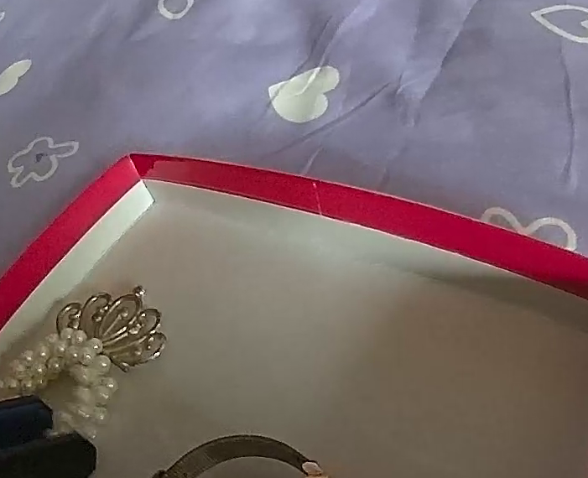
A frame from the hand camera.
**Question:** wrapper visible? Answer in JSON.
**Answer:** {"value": false}

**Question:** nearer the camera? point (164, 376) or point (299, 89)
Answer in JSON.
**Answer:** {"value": "point (164, 376)"}

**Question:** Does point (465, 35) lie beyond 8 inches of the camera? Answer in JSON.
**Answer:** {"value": true}

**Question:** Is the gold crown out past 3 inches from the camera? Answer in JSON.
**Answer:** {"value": true}

